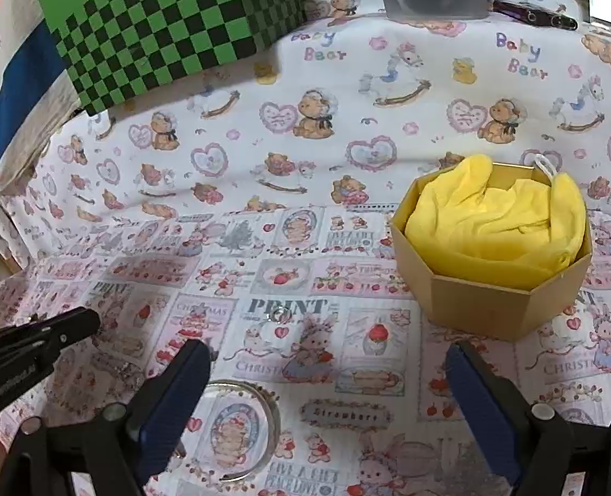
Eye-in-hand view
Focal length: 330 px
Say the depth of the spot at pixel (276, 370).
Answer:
About 17.6 cm
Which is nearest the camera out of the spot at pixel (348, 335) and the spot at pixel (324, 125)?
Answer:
The spot at pixel (348, 335)
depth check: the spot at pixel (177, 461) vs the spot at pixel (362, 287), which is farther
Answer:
The spot at pixel (362, 287)
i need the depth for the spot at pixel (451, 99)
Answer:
About 18.6 cm
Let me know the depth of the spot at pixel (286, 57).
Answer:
About 19.1 cm
